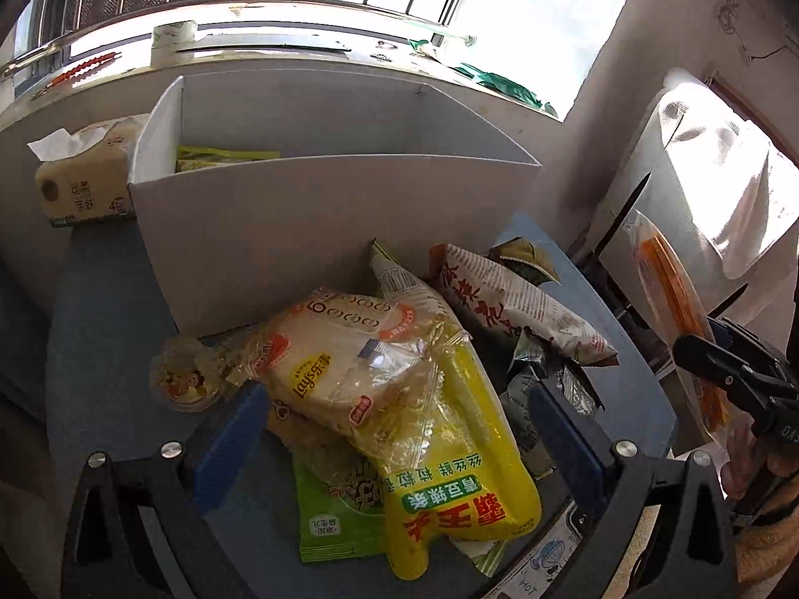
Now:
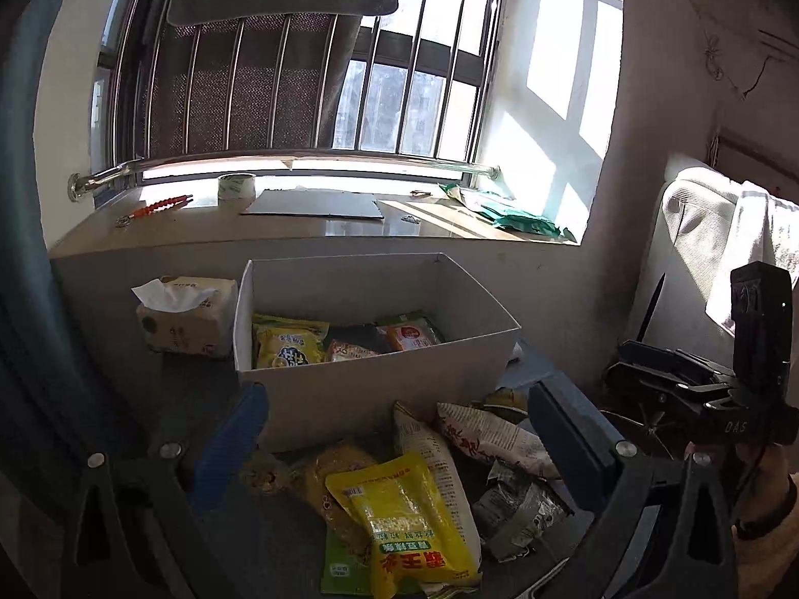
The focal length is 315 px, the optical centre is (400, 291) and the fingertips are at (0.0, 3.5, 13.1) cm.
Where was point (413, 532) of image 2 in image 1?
[452, 461]
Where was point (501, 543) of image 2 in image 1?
[540, 455]
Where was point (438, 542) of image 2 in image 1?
[490, 473]
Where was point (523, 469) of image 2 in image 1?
[556, 349]
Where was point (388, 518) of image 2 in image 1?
[410, 439]
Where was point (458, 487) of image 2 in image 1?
[484, 373]
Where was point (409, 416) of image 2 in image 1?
[396, 263]
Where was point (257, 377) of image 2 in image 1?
[159, 190]
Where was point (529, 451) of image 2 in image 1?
[561, 324]
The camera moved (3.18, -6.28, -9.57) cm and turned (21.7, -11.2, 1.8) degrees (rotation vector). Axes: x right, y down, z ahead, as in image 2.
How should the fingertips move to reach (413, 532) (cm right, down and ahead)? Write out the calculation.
Match in image 1: (452, 461)
Lens distortion: too large to triangulate
Depth ~ 17.6 cm
Right of the camera ~ 1.0 cm
Down from the camera ~ 17.2 cm
Offset = (right, down, depth) - fingertips = (1.0, 17.2, 17.6) - (0.0, 3.5, 13.1) = (1.0, 13.7, 4.5) cm
Between the fingers? no
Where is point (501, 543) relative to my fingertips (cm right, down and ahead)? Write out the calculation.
Match in image 1: (540, 455)
Lens distortion: large, but it mostly cancels out here
Without the rotation = (540, 455) rotated by (-21.7, 11.2, -1.8) degrees = (711, 696)
Disparity in x = 711 - 501 = 210 px
Pixels from centre = 711 - 400 = 311 px
Depth = (focal length * move right - pixels from centre * move ahead) / disparity = (315 * 3.18 - 311 * (-9.57)) / 210 = (1001.7 - (-2976.27)) / 210 = 3977.97 / 210 = 18.9 cm
Right of the camera ~ 8.5 cm
Down from the camera ~ 21.0 cm
Offset = (right, down, depth) - fingertips = (8.5, 21.0, 18.9) - (0.0, 3.5, 13.1) = (8.5, 17.5, 5.8) cm
Between the fingers? no
